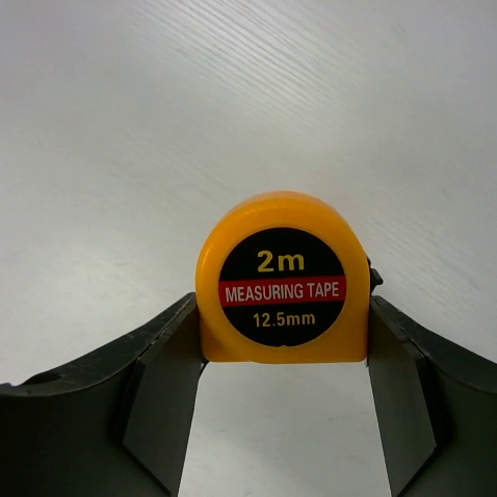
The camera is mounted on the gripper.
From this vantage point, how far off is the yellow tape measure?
12.7 centimeters
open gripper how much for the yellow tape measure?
5.4 centimeters
